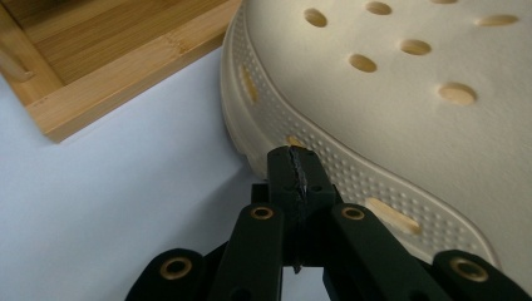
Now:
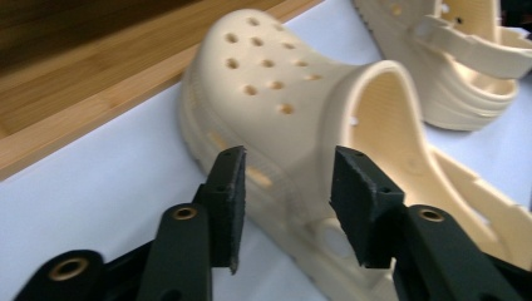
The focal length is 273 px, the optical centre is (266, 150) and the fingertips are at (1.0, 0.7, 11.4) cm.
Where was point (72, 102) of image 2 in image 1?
[134, 46]
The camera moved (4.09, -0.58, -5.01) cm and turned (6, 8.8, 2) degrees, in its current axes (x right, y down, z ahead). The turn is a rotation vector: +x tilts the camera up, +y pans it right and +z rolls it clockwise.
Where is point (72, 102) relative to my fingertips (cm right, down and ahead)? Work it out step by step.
In image 1: (134, 46)
Lens distortion: small
With the camera's turn undone = (134, 46) rotated by (-6, -8.8, -2) degrees = (80, 75)
Disparity in y = 75 - 102 = -27 px
Pixels from centre = 75 - 150 = -75 px
Depth = (focal length * move down - pixels from centre * move ahead) / disparity = (273 * (-0.58) - (-75) * (-5.01)) / (-27) = (-158.34 - 375.75) / (-27) = -534.09 / (-27) = 19.8 cm
Right of the camera ~ -14.2 cm
Down from the camera ~ -3.6 cm
Offset = (right, down, depth) - fingertips = (-14.2, -3.6, 19.8) - (1.0, 0.7, 11.4) = (-15.2, -4.3, 8.4) cm
If I closed now, would that point be between the fingertips? no
